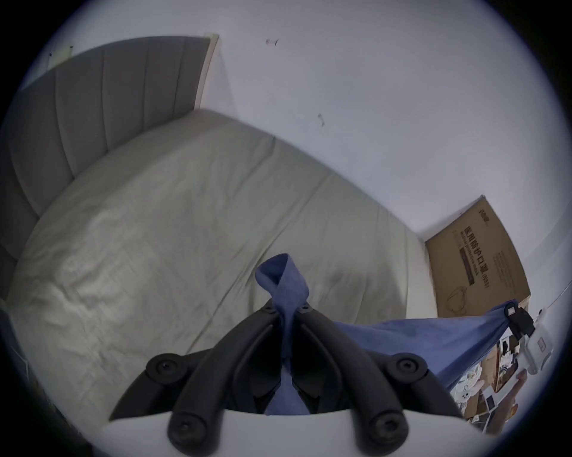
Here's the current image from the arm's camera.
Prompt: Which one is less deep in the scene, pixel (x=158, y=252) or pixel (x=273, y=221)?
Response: Pixel (x=158, y=252) is the nearer one.

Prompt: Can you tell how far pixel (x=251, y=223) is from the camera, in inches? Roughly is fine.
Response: I'd say 15 in.

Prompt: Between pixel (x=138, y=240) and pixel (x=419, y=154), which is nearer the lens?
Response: Pixel (x=138, y=240) is nearer the lens.

